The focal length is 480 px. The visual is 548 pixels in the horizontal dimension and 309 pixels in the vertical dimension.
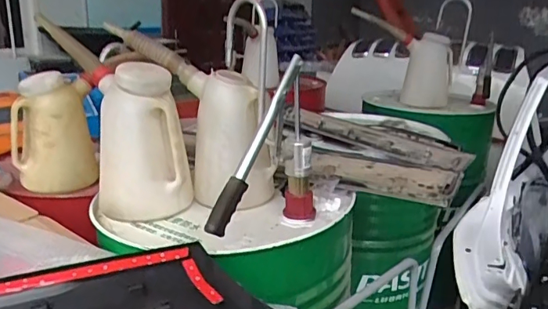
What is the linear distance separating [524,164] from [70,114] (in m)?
1.76

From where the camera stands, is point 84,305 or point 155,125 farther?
point 155,125

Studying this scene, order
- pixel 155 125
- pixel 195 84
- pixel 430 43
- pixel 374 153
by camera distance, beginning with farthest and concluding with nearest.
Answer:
1. pixel 430 43
2. pixel 374 153
3. pixel 195 84
4. pixel 155 125

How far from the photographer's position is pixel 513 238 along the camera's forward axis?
5.343ft

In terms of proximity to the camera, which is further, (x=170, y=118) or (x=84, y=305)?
(x=170, y=118)

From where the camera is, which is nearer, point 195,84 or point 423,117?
point 195,84

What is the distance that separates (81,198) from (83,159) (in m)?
0.11

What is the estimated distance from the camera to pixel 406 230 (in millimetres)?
1466

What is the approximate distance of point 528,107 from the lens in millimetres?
1529

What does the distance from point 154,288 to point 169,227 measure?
0.859ft

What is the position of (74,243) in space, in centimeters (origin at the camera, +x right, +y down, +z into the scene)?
(-38.0, 17.0, 91.6)

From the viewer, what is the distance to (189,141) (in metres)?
1.34

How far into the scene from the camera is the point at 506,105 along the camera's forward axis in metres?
2.19

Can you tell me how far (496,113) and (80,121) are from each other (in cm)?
172.7

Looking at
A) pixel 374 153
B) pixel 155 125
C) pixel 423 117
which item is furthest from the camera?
pixel 423 117

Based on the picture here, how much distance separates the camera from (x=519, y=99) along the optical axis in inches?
93.14

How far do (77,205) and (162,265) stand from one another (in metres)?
0.49

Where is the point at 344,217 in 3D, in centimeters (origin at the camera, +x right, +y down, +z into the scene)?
(13.8, 12.4, 94.5)

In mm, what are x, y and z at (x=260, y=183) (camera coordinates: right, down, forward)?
(-29, 60, 1009)

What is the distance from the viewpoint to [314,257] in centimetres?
90.8

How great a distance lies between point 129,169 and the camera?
948 mm

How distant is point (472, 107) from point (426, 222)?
2.817 ft

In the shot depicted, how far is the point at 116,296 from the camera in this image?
2.255 feet
